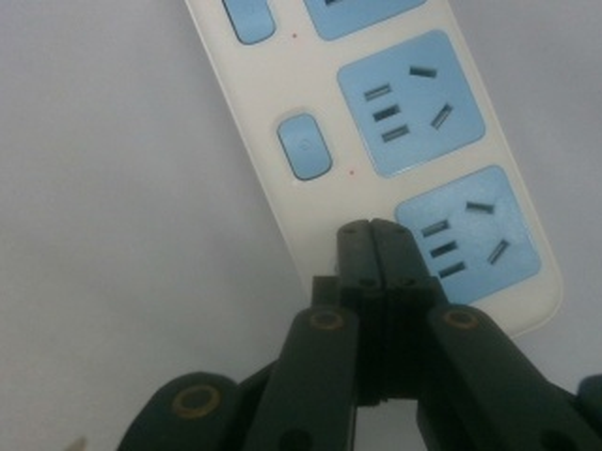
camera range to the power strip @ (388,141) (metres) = 0.114
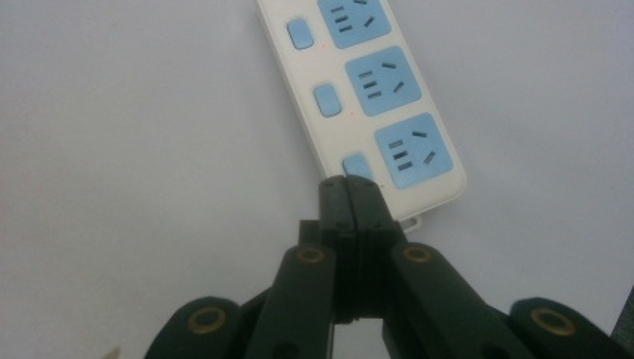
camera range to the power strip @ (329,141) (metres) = 0.172
